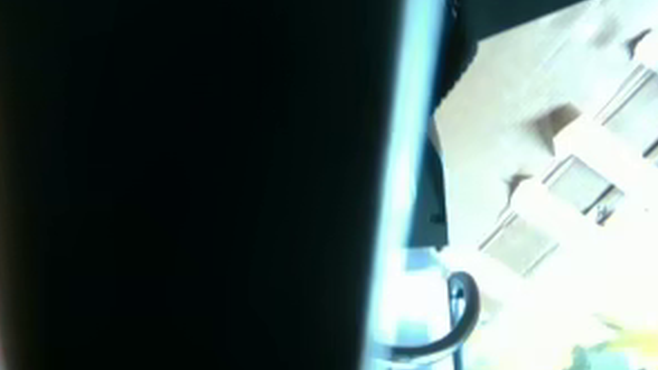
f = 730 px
Tell me how far into the scene the spot at pixel (569, 261) sits, measured from the camera.
A) 1.2 metres
B) 0.8 metres
C) 0.5 metres
A) 1.2 metres
Can you tell how far the spot at pixel (506, 160) is from the camera?
A) 0.3 metres
B) 1.1 metres
C) 2.0 metres
D) 0.6 metres
B) 1.1 metres
what is distance of the spot at pixel (531, 276) to the camera
A) 0.6 metres
B) 1.3 metres
B) 1.3 metres
